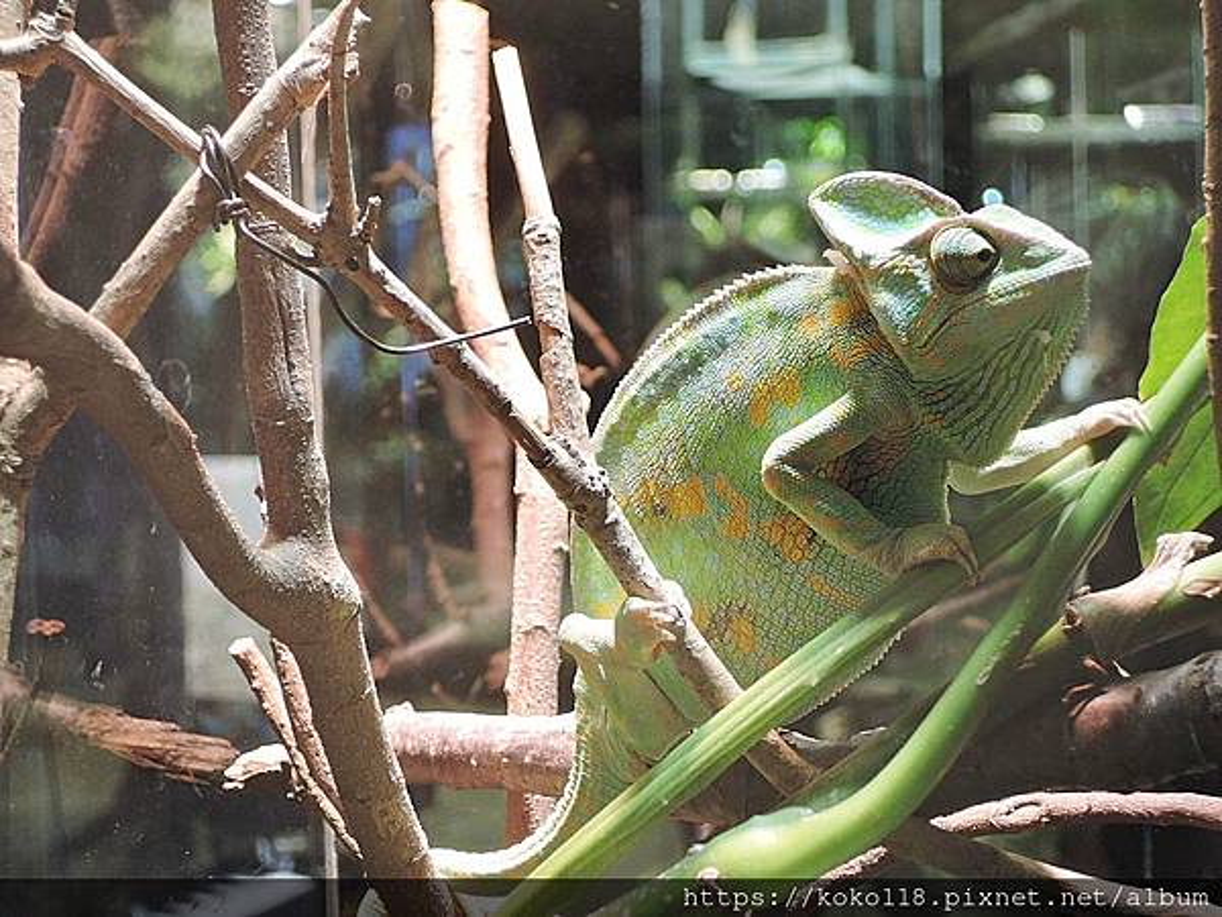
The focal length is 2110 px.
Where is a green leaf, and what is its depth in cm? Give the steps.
Location: (1194, 447)
Opposite edges: (1149, 557), (1202, 219)
Size in pixels = sqrt((1202 - 1149)^2 + (557 - 219)^2) = 342 px
Physical size ≈ 9.7 cm
Distance from the camera = focal length * physical size / size in pixels = 2110 * 9.7 / 342 = 59.8 cm
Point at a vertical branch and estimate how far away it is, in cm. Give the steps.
Location: (542, 255)
Opposite edges: (506, 47), (583, 451)
Size in pixels = sqrt((583 - 506)^2 + (451 - 47)^2) = 411 px
Physical size ≈ 12.9 cm
Distance from the camera = focal length * physical size / size in pixels = 2110 * 12.9 / 411 = 66.2 cm
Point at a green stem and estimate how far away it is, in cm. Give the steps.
Location: (972, 683)
Opposite edges: (646, 911), (1204, 349)
Size in pixels = sqrt((1204 - 646)^2 + (911 - 349)^2) = 792 px
Physical size ≈ 20.9 cm
Distance from the camera = focal length * physical size / size in pixels = 2110 * 20.9 / 792 = 55.7 cm
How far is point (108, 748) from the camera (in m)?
0.637
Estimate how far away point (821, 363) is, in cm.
60.0
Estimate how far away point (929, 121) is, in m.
0.667
